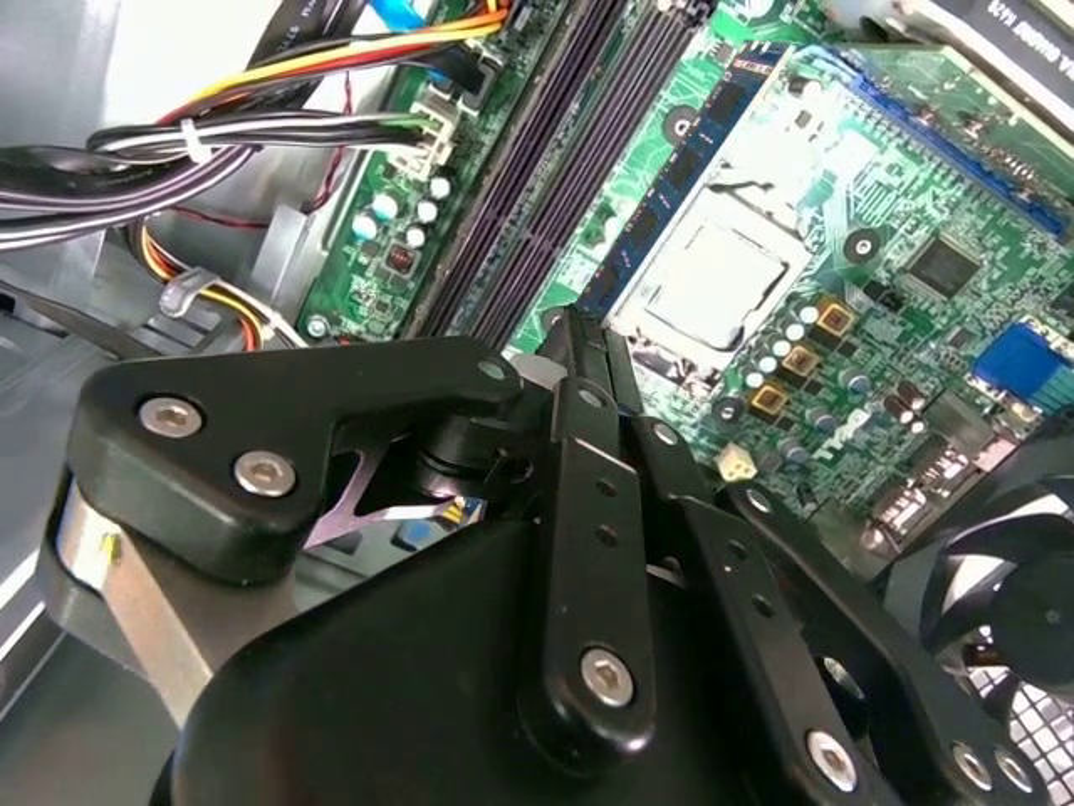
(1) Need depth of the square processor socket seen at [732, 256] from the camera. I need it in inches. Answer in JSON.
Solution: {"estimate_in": 8.7}
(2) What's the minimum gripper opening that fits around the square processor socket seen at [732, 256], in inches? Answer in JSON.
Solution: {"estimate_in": 1.8}
